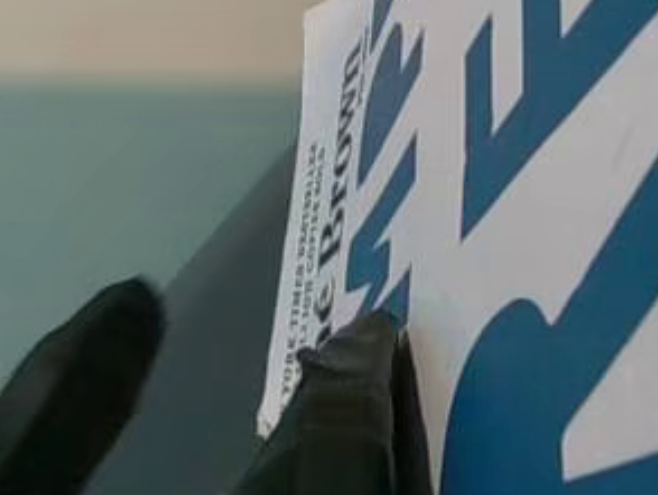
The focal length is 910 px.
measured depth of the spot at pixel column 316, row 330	153 mm
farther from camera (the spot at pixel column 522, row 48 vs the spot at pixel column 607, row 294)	the spot at pixel column 522, row 48
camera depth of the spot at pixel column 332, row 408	79 mm
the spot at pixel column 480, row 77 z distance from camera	105 mm
